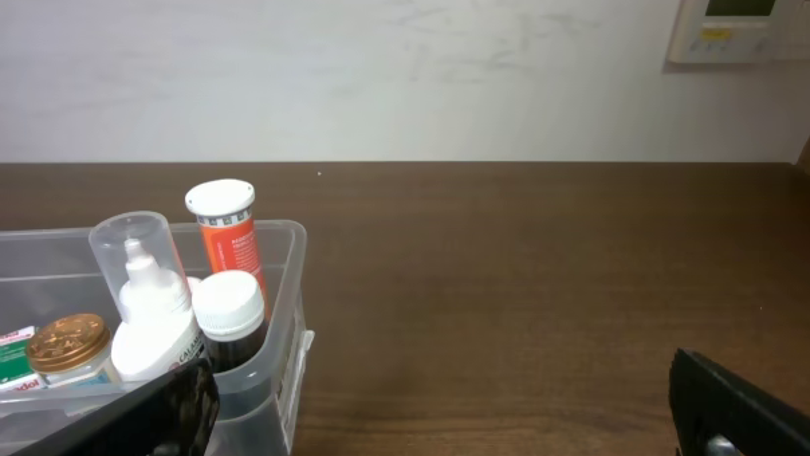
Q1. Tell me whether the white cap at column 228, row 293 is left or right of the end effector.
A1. left

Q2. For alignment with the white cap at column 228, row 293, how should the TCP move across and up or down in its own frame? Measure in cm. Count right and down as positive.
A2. [-9.3, 4.4]

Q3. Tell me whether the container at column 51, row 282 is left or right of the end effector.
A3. left

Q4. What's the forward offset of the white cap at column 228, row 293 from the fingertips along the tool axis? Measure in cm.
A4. 9.9

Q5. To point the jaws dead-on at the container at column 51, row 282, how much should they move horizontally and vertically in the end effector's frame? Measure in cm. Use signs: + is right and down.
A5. [-25.8, 9.0]

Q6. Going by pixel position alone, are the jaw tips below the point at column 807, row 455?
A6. no

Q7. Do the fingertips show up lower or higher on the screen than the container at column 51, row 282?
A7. lower

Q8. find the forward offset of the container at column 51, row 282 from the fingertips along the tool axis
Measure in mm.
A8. 179

